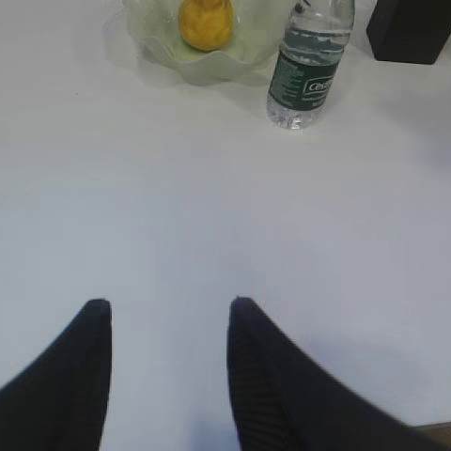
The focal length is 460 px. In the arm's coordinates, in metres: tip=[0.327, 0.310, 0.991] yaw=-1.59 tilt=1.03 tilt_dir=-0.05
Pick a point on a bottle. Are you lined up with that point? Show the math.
Bottle: at (320, 23)
Going straight down, the gripper lands: below the picture
Gap right in the picture ≈ 0.141 m
Gap up in the picture ≈ 0.334 m
Picture right, in the arm's axes = (cos(yaw), sin(yaw)) = (cos(-1.59), sin(-1.59)) = (-0.019, -1.000)
Picture up, in the arm's axes = (-sin(yaw), cos(yaw)) = (1.000, -0.019)
Move = gap right × picture right + gap up × picture up = 0.141 × (-0.019, -1.000) + 0.334 × (1.000, -0.019) = (0.331, -0.147) m
Target = tip + move = (0.327, 0.310) + (0.331, -0.147) = (0.658, 0.163) m
Distance to move = √(0.331² + (-0.147)²) = 0.362 m
Lined up (within 0.02 m)? 0.362 ≥ 0.02, so no
